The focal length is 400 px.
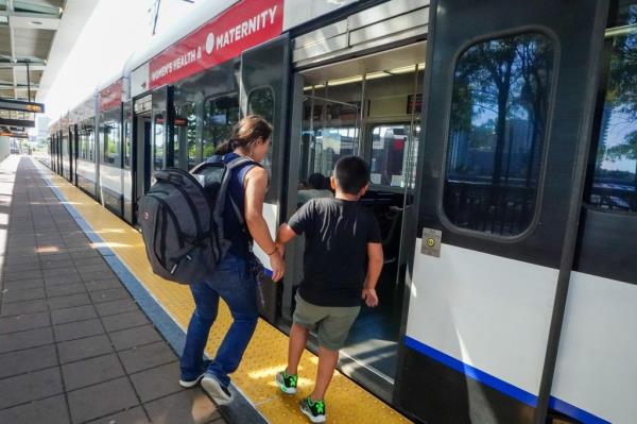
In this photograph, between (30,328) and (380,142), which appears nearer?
(30,328)

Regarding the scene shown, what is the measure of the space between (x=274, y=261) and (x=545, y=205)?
1250mm

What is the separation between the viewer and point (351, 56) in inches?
93.9

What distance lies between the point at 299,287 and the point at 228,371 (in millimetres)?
654

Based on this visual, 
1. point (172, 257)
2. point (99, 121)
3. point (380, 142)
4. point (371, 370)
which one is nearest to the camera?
point (172, 257)

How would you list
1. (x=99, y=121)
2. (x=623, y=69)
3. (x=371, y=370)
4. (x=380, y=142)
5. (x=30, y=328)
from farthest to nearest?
(x=99, y=121)
(x=380, y=142)
(x=30, y=328)
(x=371, y=370)
(x=623, y=69)

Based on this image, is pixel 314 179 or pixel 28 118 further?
pixel 28 118

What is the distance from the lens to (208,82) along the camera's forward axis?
3.94m

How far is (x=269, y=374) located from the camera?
251cm

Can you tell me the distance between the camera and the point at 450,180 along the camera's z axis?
5.97 ft

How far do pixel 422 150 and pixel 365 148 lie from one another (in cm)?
411

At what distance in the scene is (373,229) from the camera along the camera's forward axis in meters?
1.91

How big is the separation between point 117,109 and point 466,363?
7.51m

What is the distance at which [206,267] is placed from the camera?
1.99 m

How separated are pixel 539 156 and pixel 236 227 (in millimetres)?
1442

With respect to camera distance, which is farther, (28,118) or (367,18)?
(28,118)

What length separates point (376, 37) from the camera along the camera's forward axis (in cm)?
212

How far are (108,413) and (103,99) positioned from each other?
8080 millimetres

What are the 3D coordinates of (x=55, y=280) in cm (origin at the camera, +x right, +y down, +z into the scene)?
(-277, 72, 418)

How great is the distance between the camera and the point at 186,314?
3400 mm

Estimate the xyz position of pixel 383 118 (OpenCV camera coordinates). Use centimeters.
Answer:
(94, -134, 570)

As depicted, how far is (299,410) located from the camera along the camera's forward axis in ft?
7.14

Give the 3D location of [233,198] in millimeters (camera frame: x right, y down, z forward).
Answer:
(-442, -71, 2049)
